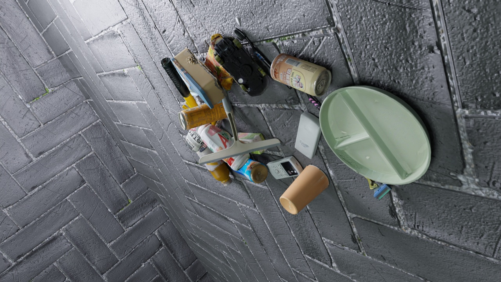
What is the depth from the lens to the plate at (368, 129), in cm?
69.6
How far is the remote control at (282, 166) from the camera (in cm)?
104.6
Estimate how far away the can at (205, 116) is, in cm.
105.3
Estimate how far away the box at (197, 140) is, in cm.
118.6
